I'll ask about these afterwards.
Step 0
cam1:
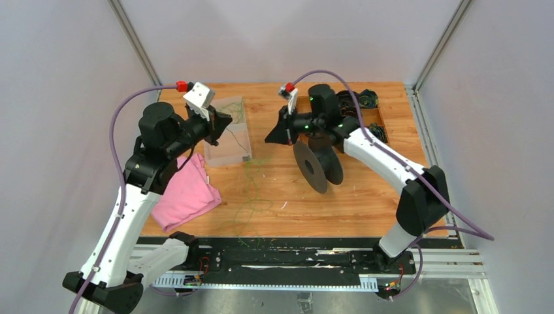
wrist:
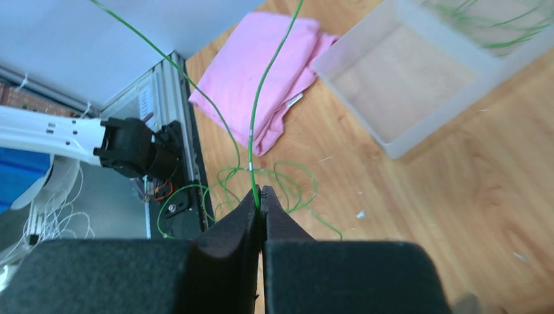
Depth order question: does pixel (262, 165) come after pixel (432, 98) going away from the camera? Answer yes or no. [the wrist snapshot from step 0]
yes
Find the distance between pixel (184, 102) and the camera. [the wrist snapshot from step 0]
About 24.2 inches.
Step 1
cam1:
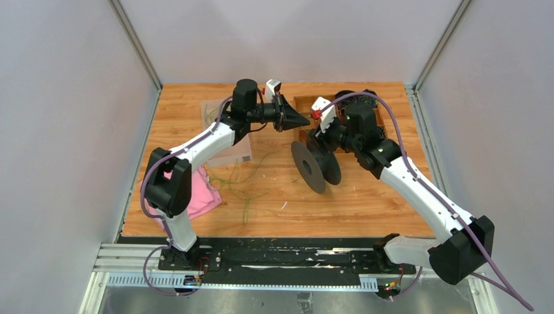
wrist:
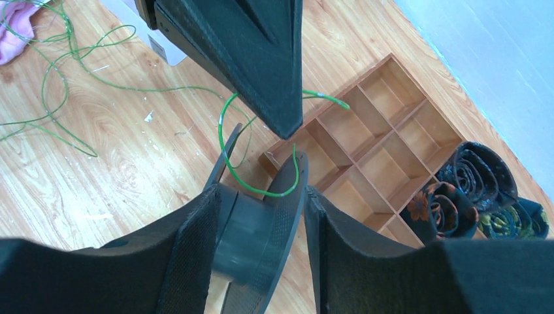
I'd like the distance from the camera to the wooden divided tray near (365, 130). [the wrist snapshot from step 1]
Roughly 17.4 inches from the viewpoint.
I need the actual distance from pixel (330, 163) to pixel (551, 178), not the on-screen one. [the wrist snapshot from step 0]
Just about 9.3 inches.
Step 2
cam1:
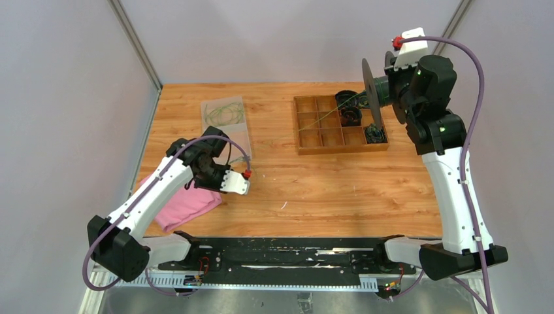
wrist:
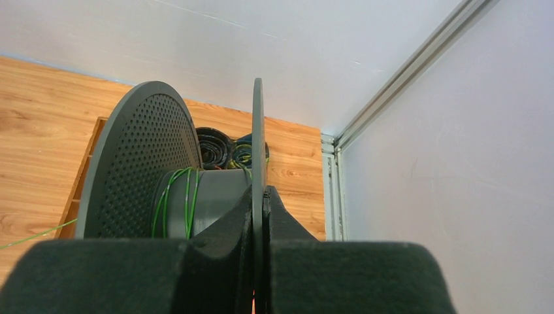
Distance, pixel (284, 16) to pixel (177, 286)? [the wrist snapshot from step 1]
approx 4.0 inches
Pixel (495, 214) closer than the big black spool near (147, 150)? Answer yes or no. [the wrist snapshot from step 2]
no
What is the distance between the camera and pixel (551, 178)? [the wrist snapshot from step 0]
Close to 11.2 inches.
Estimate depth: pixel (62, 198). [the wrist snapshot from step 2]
Close to 19.7 inches.
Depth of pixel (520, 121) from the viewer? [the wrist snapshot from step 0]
12.3 inches, roughly.
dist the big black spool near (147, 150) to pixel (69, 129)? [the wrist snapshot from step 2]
21.5 inches or so.
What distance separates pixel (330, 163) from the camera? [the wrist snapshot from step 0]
Pixel (330, 163) sits about 16.0 inches away.
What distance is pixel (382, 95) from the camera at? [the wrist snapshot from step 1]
Its depth is about 18.3 inches.
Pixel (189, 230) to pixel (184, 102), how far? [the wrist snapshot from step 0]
Roughly 11.1 inches.
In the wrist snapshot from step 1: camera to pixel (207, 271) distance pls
Pixel (207, 271) sits about 4.6 inches away.
